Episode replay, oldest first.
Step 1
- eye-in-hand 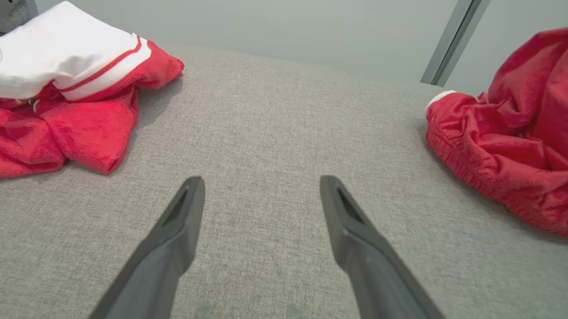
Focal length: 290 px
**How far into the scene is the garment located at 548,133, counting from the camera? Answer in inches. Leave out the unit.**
7.8

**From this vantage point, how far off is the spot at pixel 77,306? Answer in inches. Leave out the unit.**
5.2

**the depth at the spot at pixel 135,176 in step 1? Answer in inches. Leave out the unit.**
7.6

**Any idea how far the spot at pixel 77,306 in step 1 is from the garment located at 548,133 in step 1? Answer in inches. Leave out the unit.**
11.8

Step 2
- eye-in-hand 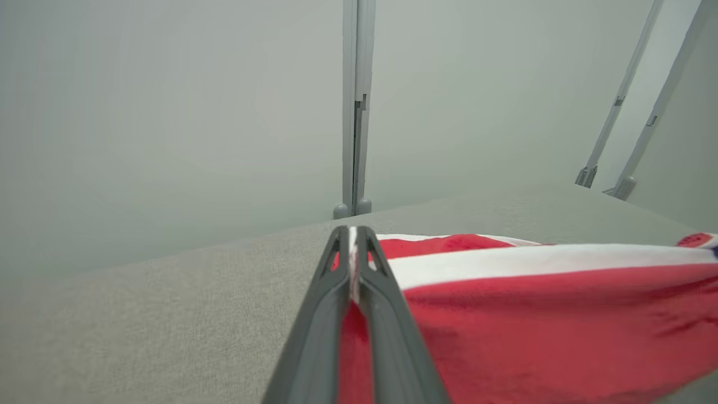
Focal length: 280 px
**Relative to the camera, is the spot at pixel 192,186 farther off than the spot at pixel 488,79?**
no

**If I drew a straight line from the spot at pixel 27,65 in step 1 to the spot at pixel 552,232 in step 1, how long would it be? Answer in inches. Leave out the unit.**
14.8

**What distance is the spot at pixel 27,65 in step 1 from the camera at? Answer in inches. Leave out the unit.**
6.5

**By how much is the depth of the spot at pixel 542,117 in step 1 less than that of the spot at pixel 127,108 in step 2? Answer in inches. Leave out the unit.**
9.4

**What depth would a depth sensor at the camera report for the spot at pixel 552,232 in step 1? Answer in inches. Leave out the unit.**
8.4

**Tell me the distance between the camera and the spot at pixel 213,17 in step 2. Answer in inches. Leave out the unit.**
17.2

